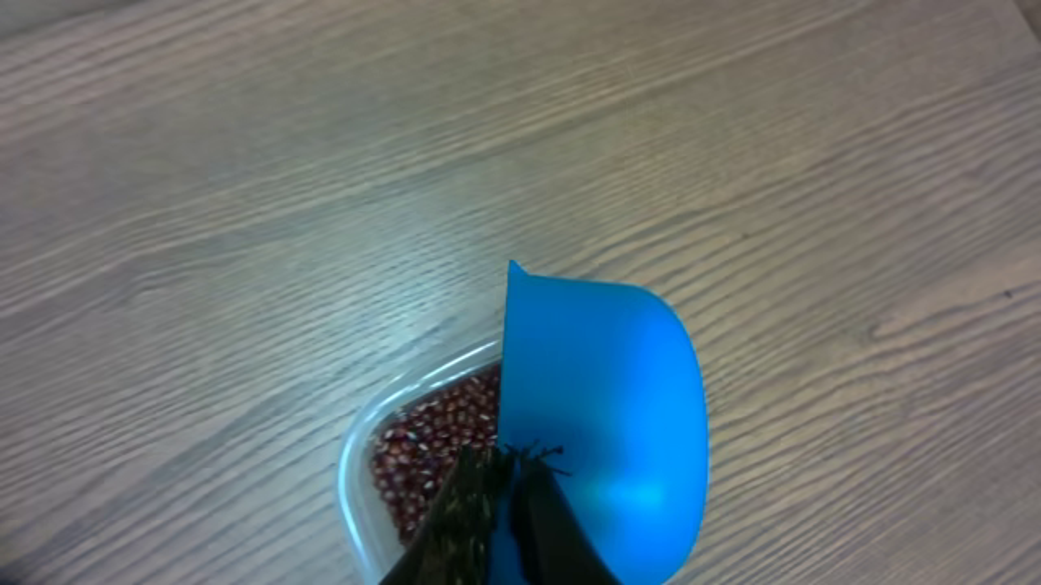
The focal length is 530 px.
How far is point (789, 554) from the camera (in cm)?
30.7
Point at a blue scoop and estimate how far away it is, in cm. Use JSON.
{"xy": [602, 374], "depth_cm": 10.2}
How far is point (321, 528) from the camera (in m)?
0.278
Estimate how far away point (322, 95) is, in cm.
32.0
